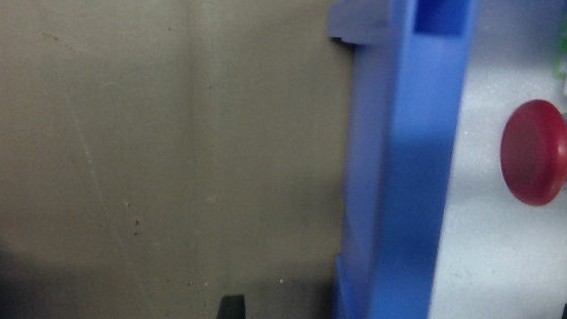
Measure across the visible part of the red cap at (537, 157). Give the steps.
Physical span ≈ 3.8 cm
Edges: (537, 100), (537, 204)
Apparent span = 204 - 100 = 104 px
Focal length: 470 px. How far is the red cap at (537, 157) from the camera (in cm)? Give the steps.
Depth = focal length × physical span / apparent span = 470 × 3.8 / 104 = 17.2 cm
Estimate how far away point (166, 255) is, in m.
0.235
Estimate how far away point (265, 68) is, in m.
0.209
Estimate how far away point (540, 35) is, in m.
0.183
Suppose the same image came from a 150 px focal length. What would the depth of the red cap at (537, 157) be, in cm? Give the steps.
Depth = focal length × physical span / apparent span = 150 × 3.8 / 104 = 5.5 cm
